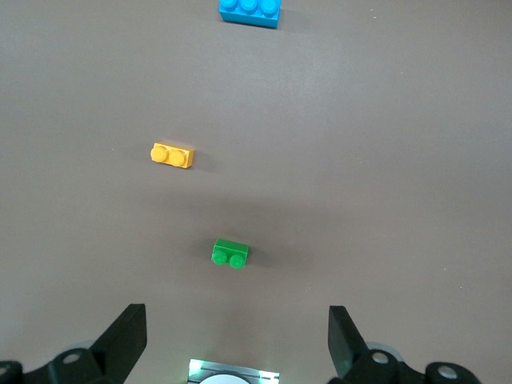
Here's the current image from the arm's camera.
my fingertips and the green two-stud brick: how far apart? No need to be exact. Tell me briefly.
Something like 405mm.
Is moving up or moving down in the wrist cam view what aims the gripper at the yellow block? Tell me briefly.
Up, in the camera frame.
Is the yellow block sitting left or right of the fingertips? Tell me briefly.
Left.
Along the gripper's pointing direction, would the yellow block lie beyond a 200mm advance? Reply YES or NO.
YES
